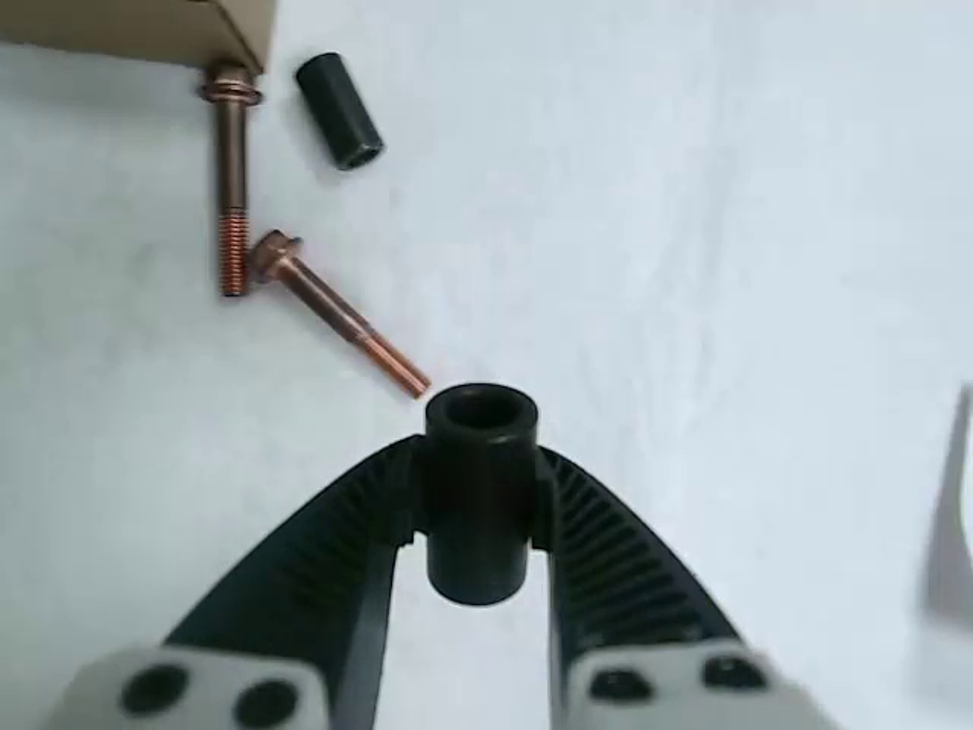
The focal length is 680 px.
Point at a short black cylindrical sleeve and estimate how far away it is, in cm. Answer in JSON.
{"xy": [341, 131], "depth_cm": 22.3}
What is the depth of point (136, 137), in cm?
23.4
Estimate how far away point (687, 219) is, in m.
0.243
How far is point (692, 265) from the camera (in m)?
0.243
